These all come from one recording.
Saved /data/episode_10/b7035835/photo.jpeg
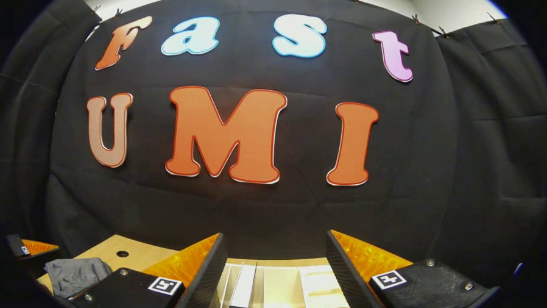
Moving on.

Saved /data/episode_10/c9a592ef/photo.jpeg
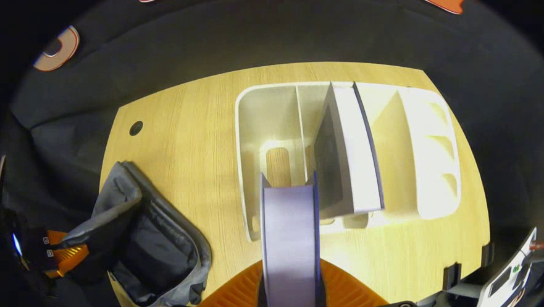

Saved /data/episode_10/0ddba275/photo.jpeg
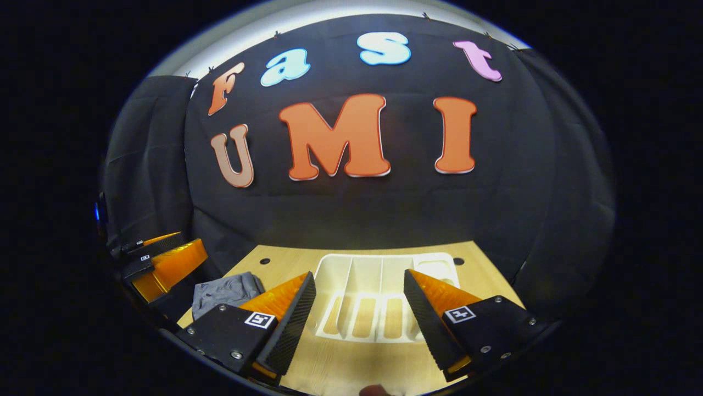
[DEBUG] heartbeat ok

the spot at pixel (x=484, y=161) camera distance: 47.0 cm
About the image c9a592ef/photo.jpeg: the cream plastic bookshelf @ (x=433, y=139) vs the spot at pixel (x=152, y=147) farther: The spot at pixel (x=152, y=147)
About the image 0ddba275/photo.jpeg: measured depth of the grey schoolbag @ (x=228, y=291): 43.8 cm
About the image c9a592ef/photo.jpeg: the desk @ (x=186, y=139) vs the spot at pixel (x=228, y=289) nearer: The spot at pixel (x=228, y=289)
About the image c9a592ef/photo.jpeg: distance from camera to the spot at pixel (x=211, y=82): 55.2 cm
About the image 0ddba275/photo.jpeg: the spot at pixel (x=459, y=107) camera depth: 40.6 cm
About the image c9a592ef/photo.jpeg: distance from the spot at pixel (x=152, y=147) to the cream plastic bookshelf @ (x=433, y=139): 63.7 cm
